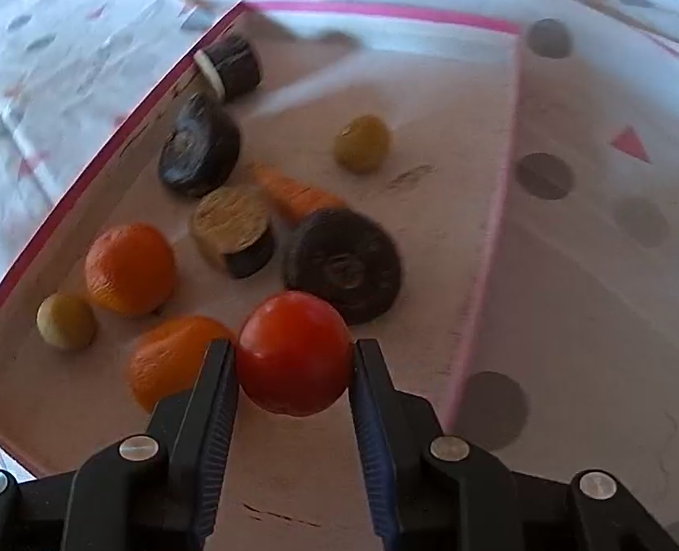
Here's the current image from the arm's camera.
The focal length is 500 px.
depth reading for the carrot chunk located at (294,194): 0.209 m
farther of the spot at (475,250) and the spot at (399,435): The spot at (475,250)
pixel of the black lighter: Not in this picture
